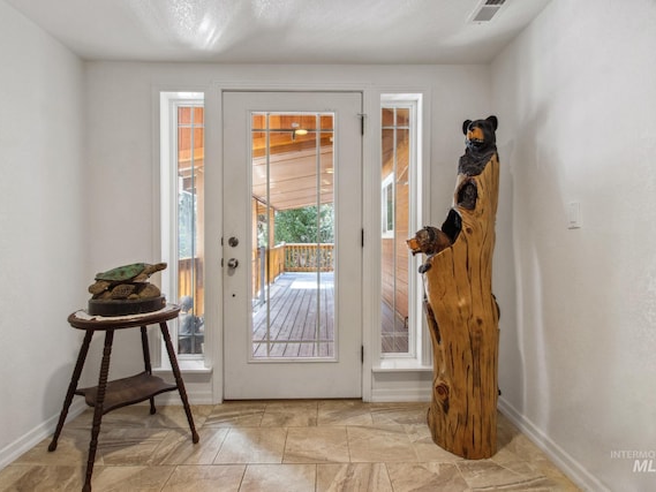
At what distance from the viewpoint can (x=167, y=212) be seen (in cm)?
253

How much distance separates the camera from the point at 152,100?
2407mm

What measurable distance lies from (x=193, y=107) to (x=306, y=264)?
1.32m

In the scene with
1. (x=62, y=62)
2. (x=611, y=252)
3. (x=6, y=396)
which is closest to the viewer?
(x=611, y=252)

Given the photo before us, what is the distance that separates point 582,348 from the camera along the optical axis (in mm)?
1646

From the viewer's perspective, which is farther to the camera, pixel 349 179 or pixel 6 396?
pixel 349 179

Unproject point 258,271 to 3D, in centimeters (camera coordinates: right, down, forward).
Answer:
(-47, 17, 255)

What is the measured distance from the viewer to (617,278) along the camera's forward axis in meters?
1.46

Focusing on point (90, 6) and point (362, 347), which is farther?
point (362, 347)

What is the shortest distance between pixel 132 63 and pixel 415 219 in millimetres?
2095

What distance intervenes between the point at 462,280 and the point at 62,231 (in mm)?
2251

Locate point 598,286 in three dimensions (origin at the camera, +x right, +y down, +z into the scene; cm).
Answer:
(110, 16, 154)

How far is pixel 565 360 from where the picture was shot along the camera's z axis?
5.76 ft

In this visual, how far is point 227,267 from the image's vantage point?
247 centimetres

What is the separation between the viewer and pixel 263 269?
101 inches

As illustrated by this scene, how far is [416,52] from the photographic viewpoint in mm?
2303

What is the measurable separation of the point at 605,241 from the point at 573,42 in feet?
3.01

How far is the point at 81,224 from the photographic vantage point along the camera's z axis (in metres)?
2.36

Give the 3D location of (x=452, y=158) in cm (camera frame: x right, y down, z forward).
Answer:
(82, -57, 248)

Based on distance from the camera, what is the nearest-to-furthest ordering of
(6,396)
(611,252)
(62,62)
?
1. (611,252)
2. (6,396)
3. (62,62)

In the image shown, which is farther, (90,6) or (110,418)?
(110,418)

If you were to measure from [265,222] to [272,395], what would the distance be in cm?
115

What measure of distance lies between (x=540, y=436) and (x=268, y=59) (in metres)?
2.65
